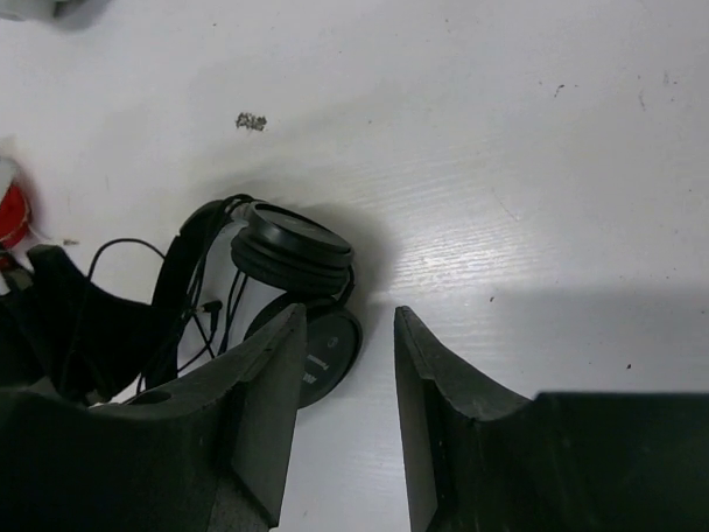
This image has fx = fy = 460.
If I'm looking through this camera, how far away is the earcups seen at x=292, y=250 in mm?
About 233 mm.
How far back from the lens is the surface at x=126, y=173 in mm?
About 401 mm.
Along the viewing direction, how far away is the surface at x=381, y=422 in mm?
About 279 mm.
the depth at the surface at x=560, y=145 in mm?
About 226 mm.
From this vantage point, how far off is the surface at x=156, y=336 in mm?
About 309 mm.
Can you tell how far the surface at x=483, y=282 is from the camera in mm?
About 247 mm.
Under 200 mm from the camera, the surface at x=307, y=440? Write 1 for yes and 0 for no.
0
